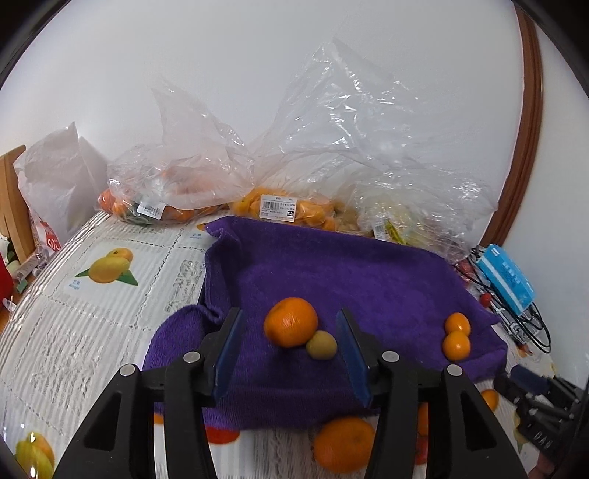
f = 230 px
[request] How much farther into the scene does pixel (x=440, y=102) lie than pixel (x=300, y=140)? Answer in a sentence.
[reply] The depth gap between pixel (x=300, y=140) and the farther pixel (x=440, y=102) is 13.4 cm.
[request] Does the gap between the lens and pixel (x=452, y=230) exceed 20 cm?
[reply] yes
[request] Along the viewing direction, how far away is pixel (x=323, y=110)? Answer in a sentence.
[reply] Along the camera's viewing axis, pixel (x=323, y=110) is 17.7 cm out.
